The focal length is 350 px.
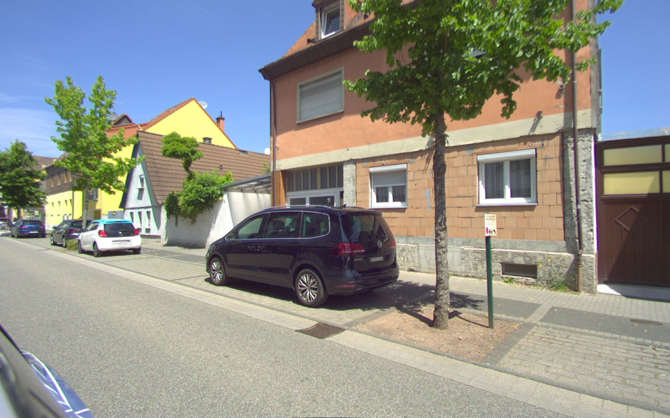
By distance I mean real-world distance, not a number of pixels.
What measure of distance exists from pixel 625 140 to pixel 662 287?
119 inches

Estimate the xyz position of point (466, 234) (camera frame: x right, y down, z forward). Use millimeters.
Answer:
(3355, 653, 8574)

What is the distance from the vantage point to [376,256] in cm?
585

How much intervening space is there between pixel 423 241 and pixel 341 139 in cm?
408

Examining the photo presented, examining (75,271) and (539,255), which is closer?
(539,255)

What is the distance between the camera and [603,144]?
24.9 feet

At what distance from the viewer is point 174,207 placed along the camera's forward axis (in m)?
17.8

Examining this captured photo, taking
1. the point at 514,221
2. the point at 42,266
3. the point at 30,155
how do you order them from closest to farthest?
the point at 514,221 → the point at 42,266 → the point at 30,155

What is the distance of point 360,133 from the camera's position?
1062cm

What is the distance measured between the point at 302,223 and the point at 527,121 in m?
5.55

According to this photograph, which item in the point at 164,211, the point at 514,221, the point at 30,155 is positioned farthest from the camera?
the point at 30,155

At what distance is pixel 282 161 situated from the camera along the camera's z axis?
12.9 metres

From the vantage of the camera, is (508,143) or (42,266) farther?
(42,266)

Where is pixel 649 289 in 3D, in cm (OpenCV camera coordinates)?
(645, 160, 703)

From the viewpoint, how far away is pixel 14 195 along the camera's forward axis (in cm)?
2913

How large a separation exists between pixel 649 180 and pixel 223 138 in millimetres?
32378

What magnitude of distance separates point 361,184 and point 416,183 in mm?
1814

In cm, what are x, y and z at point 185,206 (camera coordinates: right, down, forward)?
(-678, -9, 1631)

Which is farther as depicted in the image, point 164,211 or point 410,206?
point 164,211

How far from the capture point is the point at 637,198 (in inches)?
286

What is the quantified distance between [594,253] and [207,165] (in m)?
22.7

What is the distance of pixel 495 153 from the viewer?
816 centimetres

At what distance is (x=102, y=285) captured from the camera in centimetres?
814
